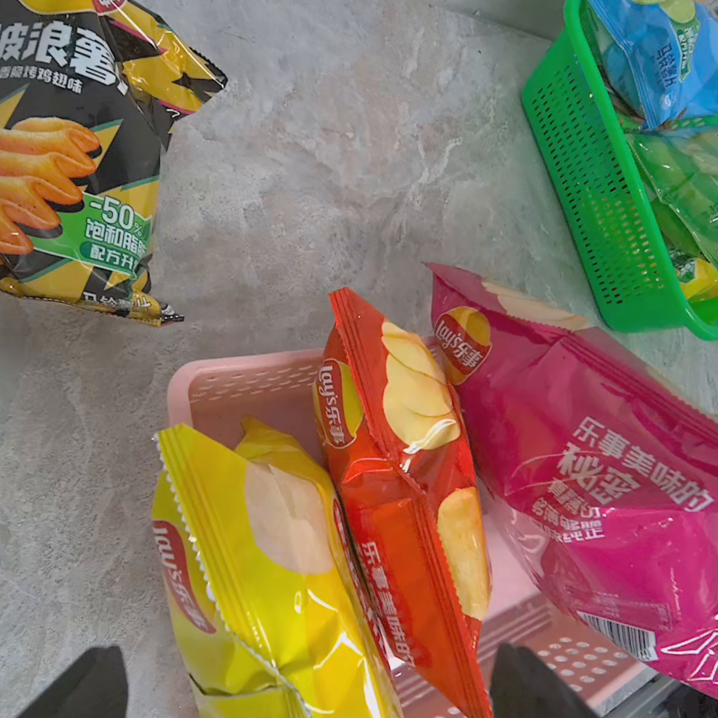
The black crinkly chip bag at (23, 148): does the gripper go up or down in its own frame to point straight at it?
Up

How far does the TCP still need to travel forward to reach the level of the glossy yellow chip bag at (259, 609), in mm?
42 mm

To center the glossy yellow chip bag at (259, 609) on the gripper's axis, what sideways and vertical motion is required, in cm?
1.6 cm left, then 3.6 cm down

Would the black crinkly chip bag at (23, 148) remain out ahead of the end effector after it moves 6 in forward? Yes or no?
Yes

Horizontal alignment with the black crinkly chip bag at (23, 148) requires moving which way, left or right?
Left

